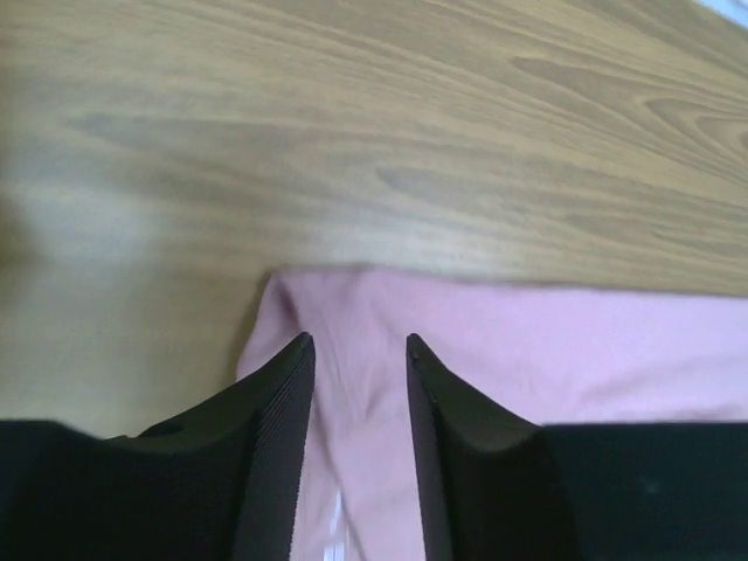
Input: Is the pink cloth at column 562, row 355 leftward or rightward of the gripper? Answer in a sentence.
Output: With respect to the fingers, the pink cloth at column 562, row 355 is located on the right.
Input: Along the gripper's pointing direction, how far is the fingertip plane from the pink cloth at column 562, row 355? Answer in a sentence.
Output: The remaining forward travel before the fingers are even with the pink cloth at column 562, row 355 is 2.4 in.
